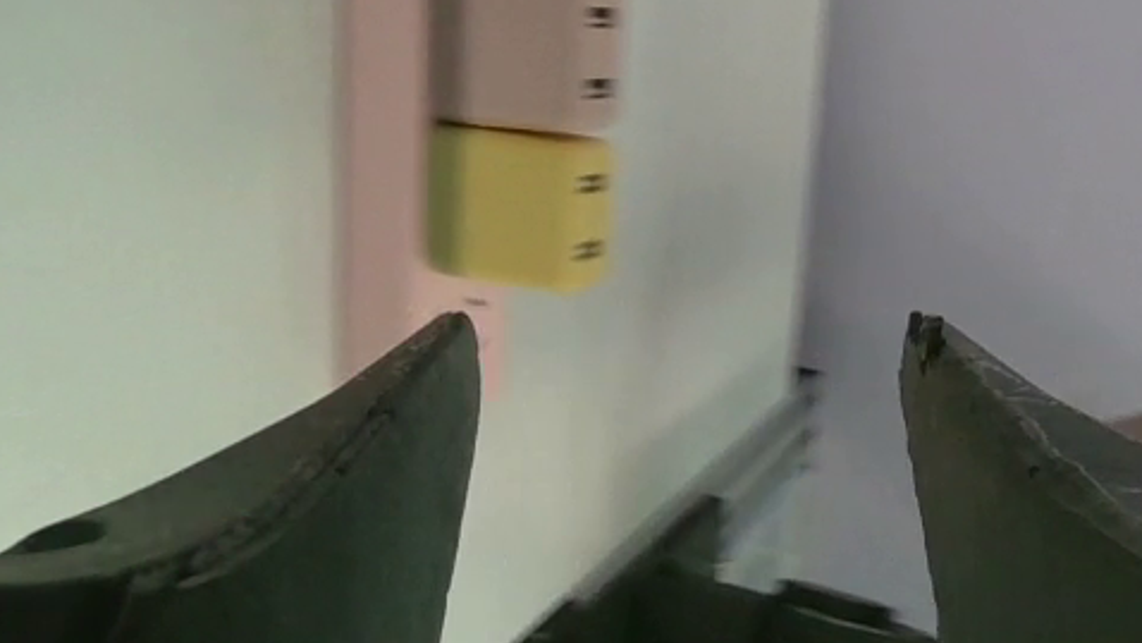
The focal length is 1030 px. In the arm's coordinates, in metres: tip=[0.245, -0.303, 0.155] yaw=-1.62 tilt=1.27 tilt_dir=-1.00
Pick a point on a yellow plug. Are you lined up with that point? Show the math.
Yellow plug: pixel (514, 185)
Going straight down, the gripper lands at: (4, 232)
Gap right in the picture: about 0.093 m
Gap up in the picture: about -0.008 m (as if seen from straight overhead; perspective puts the point's pixel above the landing spot)
Picture right, in the arm's axes = (cos(yaw), sin(yaw)) = (cos(-1.62), sin(-1.62)) = (-0.049, -0.999)
Picture up, in the arm's axes = (-sin(yaw), cos(yaw)) = (0.999, -0.049)
Move = gap right * picture right + gap up * picture up = 0.093 * (-0.049, -0.999) + (-0.008) * (0.999, -0.049) = (-0.013, -0.093) m
New position = tip + move = (0.245, -0.303) + (-0.013, -0.093) = (0.232, -0.396) m
Length of the move = sqrt((-0.013)^2 + (-0.093)^2) = 0.094 m
Lined up (within 0.02 m)? 0.094 >= 0.02, so no
